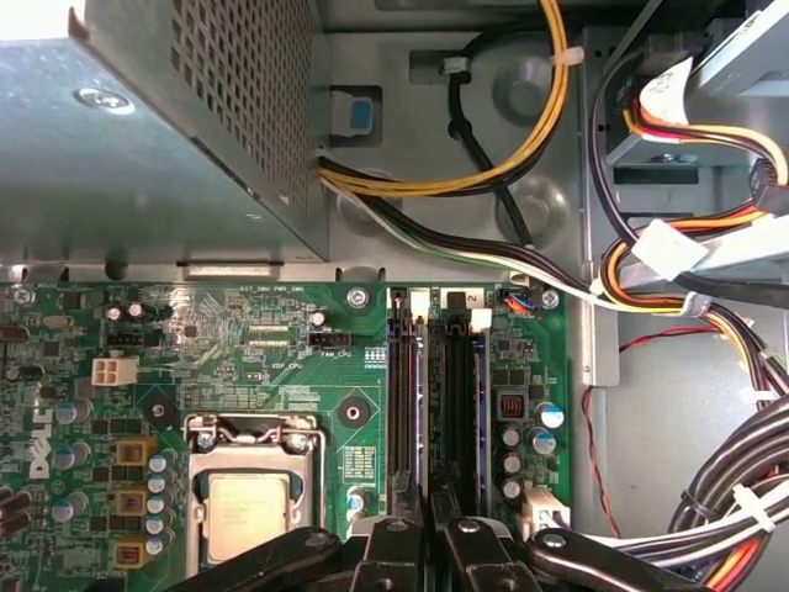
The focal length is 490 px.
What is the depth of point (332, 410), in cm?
18.4
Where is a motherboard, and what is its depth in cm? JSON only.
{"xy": [190, 422], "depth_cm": 18.2}
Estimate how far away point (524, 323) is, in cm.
18.5
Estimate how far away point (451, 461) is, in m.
0.17
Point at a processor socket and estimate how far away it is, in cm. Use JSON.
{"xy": [253, 468], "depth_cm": 17.8}
